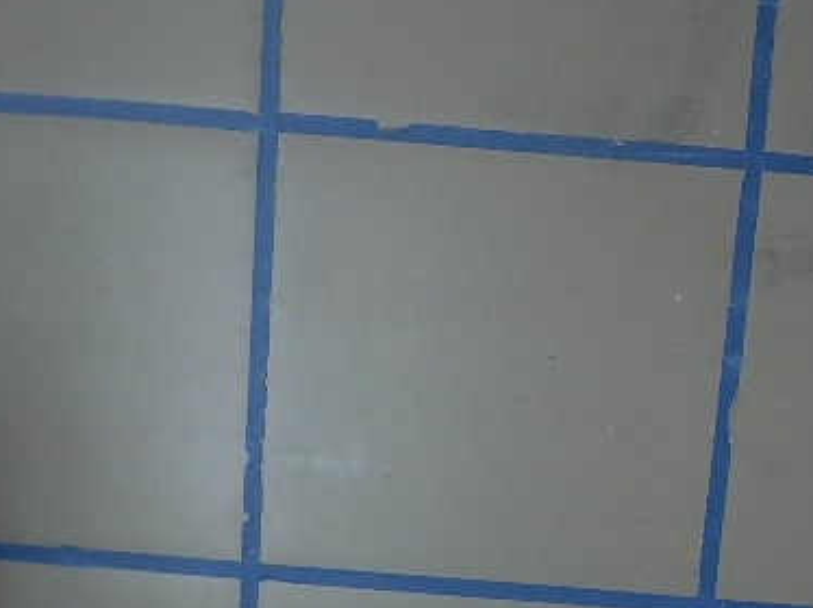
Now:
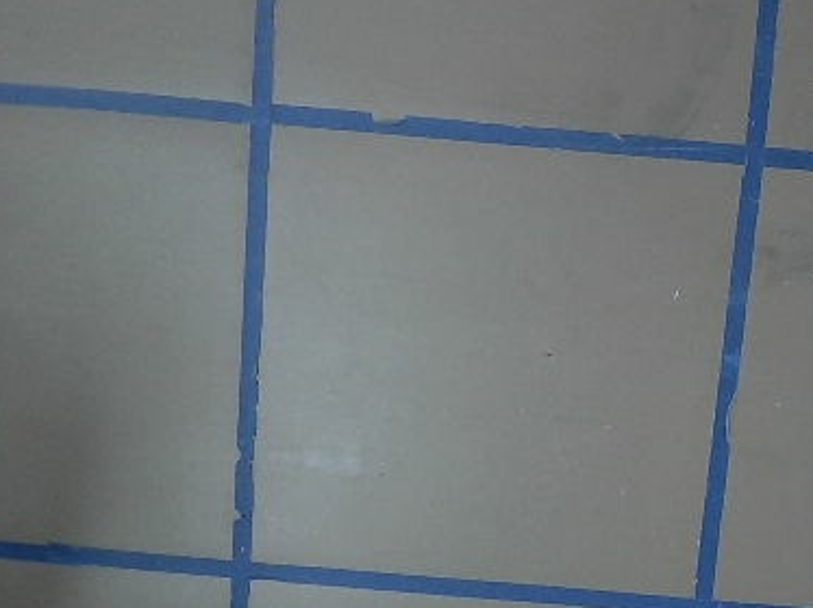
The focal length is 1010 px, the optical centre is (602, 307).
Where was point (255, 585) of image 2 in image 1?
[264, 585]
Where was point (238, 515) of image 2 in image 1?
[246, 517]
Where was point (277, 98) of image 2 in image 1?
[284, 107]
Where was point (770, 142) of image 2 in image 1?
[769, 146]
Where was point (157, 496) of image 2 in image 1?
[167, 498]
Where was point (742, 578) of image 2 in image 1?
[744, 577]
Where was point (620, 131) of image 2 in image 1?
[621, 137]
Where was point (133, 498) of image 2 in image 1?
[144, 500]
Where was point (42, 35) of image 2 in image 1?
[53, 46]
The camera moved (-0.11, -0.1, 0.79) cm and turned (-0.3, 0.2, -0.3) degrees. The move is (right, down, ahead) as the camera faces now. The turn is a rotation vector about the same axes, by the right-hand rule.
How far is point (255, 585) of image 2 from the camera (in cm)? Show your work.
Match in image 1: (264, 585)
Lens distortion: small
Without the rotation = (264, 585) rotated by (0.3, -0.2, 0.3) degrees = (259, 578)
Disparity in y = 578 - 585 = -7 px, too small to triangulate
Estimated depth: about 53.5 cm
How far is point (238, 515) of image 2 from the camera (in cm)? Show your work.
Match in image 1: (246, 517)
Lens distortion: small
Without the rotation = (246, 517) rotated by (0.3, -0.2, 0.3) degrees = (241, 510)
Disparity in y = 510 - 515 = -5 px, too small to triangulate
Estimated depth: about 53.0 cm
